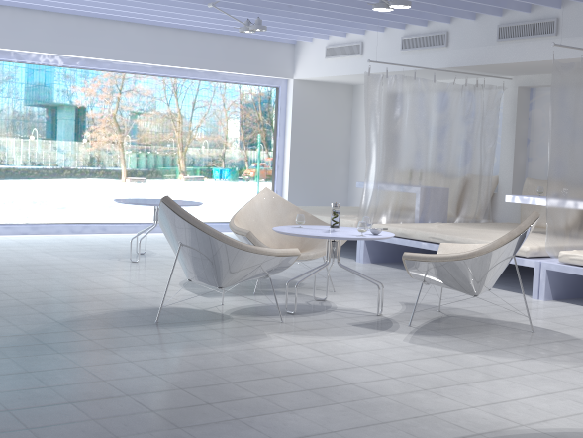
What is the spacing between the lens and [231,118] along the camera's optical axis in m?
12.9

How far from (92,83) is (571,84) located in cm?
691

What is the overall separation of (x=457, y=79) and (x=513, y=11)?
2.02m

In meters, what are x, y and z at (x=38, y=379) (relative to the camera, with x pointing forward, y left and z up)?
(3.89, 1.12, -0.70)

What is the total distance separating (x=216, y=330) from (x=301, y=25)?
17.6 ft

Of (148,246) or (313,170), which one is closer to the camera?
(148,246)

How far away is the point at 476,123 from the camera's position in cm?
936

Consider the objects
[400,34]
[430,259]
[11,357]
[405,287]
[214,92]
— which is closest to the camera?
[11,357]

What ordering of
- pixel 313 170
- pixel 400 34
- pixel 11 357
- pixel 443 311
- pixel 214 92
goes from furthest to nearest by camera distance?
pixel 214 92 → pixel 313 170 → pixel 400 34 → pixel 443 311 → pixel 11 357

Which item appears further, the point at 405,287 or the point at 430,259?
the point at 405,287

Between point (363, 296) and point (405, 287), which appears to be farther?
point (405, 287)

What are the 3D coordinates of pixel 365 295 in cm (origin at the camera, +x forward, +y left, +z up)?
(663, -56, -58)

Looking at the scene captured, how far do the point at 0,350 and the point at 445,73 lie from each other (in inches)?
260

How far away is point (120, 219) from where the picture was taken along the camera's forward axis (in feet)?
39.7

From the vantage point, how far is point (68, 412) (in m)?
3.43

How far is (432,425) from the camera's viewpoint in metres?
3.49

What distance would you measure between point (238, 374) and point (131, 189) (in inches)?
328

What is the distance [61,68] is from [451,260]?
7.66 metres

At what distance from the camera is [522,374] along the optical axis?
4412mm

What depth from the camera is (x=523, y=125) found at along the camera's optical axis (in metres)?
9.67

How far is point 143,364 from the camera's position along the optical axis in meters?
4.24

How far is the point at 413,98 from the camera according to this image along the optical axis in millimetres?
8879

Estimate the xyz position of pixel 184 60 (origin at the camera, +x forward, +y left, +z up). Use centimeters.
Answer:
(1047, 128, 189)
